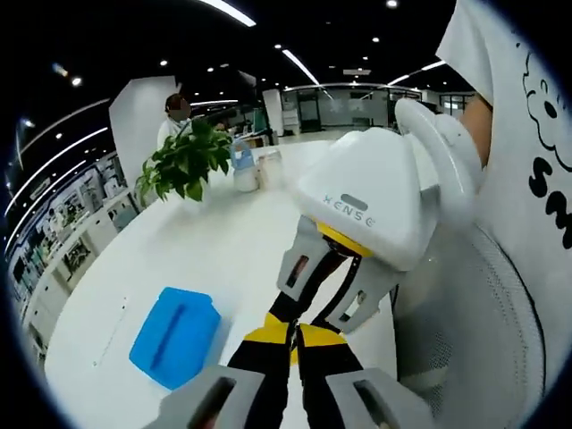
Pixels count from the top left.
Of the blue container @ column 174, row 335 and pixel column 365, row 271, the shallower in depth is pixel column 365, row 271.
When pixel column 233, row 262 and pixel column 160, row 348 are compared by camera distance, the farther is pixel column 233, row 262.
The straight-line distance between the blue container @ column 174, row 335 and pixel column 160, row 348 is 0.042 m.
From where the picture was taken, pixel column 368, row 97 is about 4.541 m away.
